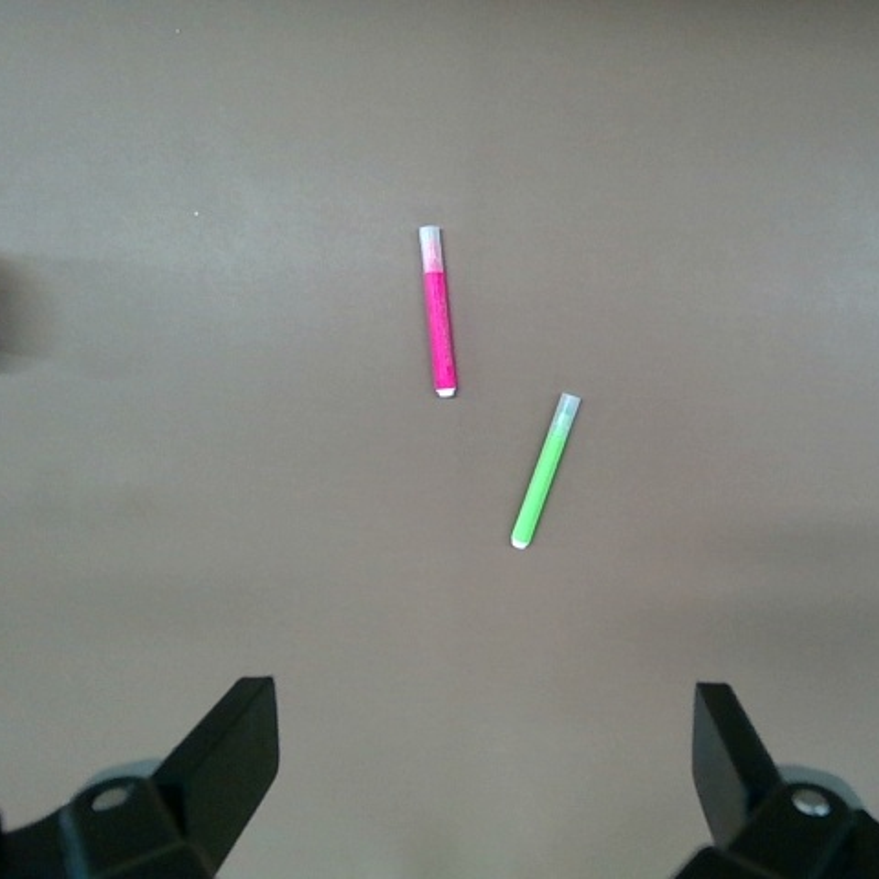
Question: Sweeping a ruler's edge top-to-bottom across the picture, which object does it meet first, the green pen at (546, 473) or the magenta-pink pen at (436, 312)?
Answer: the magenta-pink pen

Question: Which side of the gripper, from the camera's view, would a correct description put the magenta-pink pen at (436, 312) on, right or left?
Answer: left

